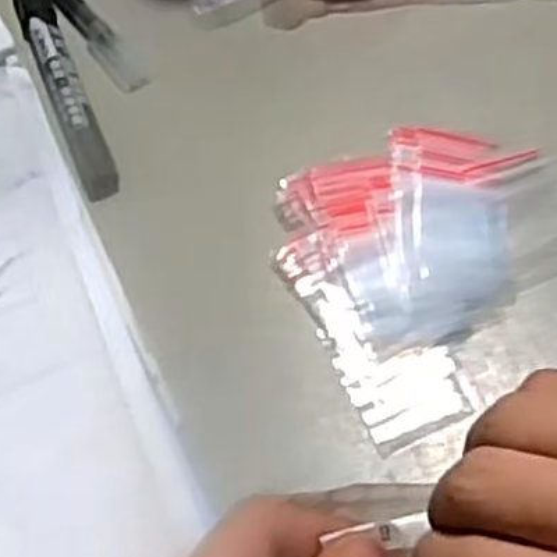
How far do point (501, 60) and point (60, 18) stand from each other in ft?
0.69

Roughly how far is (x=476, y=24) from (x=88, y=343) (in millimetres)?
234

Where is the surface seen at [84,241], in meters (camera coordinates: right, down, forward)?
(-0.080, -0.016, 0.424)

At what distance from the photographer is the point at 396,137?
0.43 meters

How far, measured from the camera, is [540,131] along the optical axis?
439 millimetres

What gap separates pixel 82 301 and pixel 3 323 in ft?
0.10

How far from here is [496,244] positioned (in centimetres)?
41.2

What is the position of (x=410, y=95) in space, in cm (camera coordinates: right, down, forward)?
(6.1, -8.6, 45.9)

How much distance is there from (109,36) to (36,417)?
0.621 ft

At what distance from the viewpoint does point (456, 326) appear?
398mm

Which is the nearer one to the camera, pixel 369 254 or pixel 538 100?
pixel 369 254

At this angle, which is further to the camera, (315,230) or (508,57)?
(508,57)

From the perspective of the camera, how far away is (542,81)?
0.45 meters

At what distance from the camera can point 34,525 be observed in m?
0.37

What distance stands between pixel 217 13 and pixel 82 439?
21.3 cm

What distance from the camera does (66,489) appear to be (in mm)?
376

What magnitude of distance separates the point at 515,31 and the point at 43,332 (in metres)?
0.25

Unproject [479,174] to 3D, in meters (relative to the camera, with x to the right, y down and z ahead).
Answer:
(0.087, -0.045, 0.424)

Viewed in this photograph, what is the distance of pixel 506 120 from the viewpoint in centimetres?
44.5

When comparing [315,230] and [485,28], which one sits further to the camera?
[485,28]

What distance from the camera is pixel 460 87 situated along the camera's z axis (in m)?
0.46
